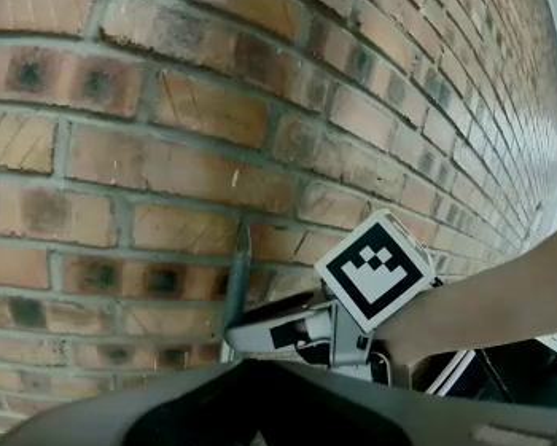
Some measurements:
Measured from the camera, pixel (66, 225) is 0.172 m away.
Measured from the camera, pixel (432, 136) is 0.374 m away.
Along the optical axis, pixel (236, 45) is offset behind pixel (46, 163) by 0.047 m.
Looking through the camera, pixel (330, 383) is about 0.075 m away.
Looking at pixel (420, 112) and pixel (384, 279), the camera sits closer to pixel (384, 279).
